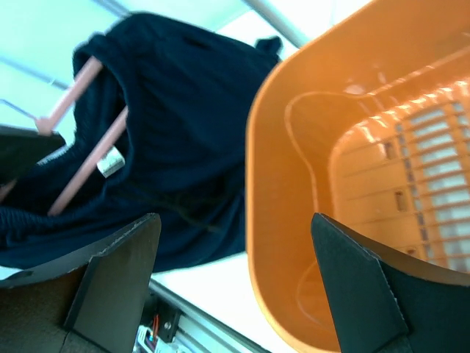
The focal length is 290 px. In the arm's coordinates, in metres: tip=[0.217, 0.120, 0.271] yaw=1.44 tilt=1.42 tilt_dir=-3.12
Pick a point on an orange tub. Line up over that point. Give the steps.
Orange tub: at (360, 132)
Going straight down, the gripper lands at: (404, 272)
Gap right in the picture ≈ -0.003 m
Gap up in the picture ≈ 0.175 m
Picture right, in the arm's axes = (cos(yaw), sin(yaw)) = (cos(1.44), sin(1.44)) = (0.130, 0.991)
Picture up, in the arm's axes = (-sin(yaw), cos(yaw)) = (-0.991, 0.130)
Move = gap right · picture right + gap up · picture up = -0.003 · (0.130, 0.991) + 0.175 · (-0.991, 0.130) = (-0.174, 0.020) m
Goal = tip + move = (0.217, 0.120) + (-0.174, 0.020) = (0.043, 0.140) m
Distance to move = √((-0.174)² + 0.020²) = 0.175 m
Lined up before the move (within 0.02 m)? 0.175 ≥ 0.02, so no
